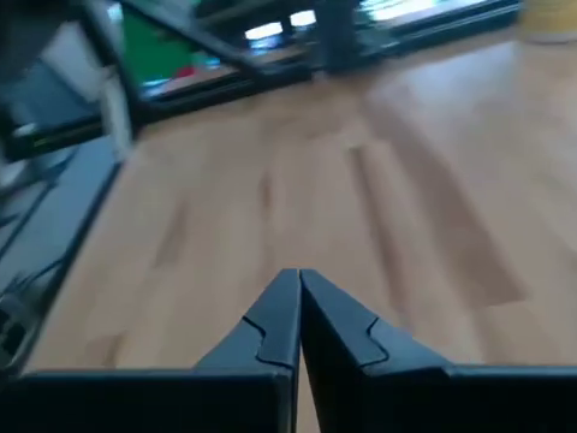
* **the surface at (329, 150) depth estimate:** 45.4 cm.
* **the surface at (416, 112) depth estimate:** 46.9 cm.
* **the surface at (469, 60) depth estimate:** 53.1 cm.
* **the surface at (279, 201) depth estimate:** 40.8 cm.
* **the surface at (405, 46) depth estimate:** 59.0 cm.
